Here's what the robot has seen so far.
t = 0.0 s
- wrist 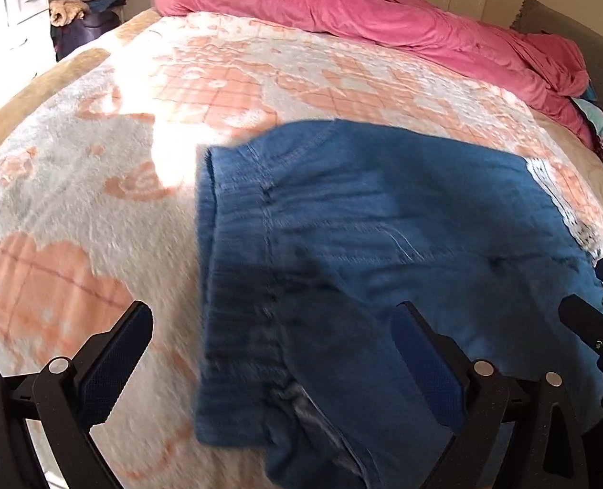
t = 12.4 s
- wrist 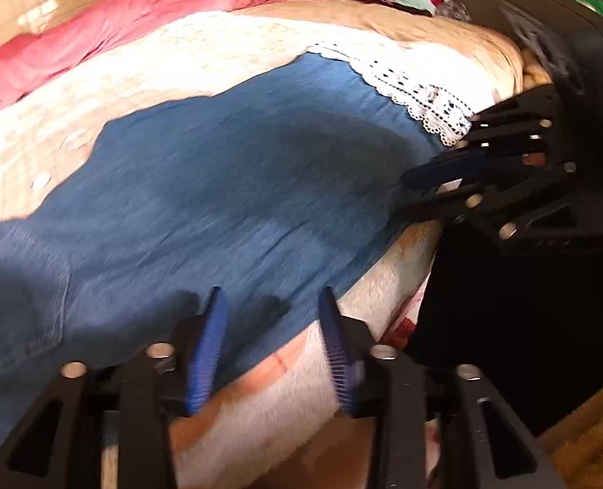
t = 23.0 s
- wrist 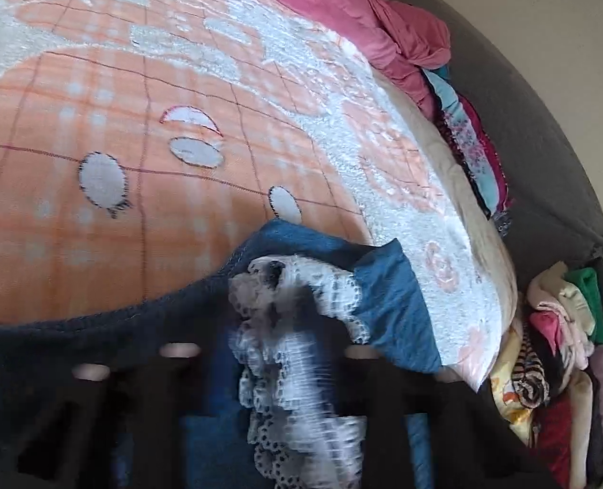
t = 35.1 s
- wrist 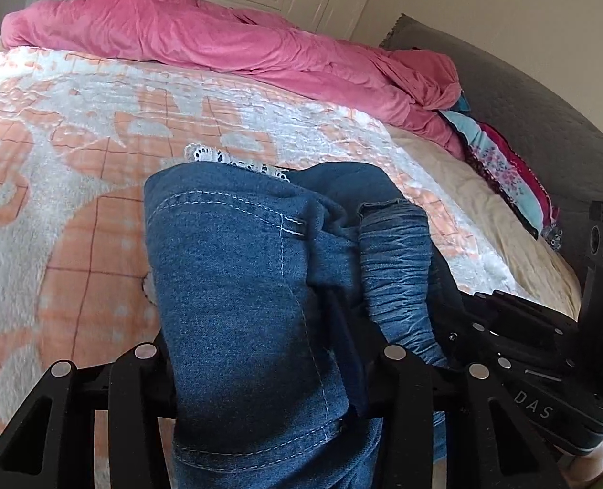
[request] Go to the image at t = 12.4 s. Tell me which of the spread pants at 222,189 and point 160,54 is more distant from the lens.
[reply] point 160,54
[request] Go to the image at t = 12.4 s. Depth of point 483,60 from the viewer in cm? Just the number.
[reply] 40.9
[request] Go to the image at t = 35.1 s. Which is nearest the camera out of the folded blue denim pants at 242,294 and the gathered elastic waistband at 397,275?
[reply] folded blue denim pants
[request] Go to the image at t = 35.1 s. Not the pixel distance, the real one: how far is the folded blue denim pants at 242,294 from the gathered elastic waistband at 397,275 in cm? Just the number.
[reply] 7.0
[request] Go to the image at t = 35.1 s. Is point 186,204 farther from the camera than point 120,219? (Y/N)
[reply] N.
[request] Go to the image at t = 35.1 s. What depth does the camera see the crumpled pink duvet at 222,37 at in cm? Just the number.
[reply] 56.6
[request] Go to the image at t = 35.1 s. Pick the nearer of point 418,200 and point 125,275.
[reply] point 125,275
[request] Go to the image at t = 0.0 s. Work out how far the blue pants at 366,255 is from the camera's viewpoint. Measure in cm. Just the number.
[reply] 20.4
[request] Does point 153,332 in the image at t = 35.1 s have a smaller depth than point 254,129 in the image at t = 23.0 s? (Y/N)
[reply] Y.
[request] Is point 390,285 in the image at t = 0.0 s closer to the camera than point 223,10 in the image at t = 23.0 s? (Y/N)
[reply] Y.
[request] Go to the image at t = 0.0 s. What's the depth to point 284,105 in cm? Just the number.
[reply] 34.4
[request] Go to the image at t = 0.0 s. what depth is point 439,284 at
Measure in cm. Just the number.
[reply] 20.4
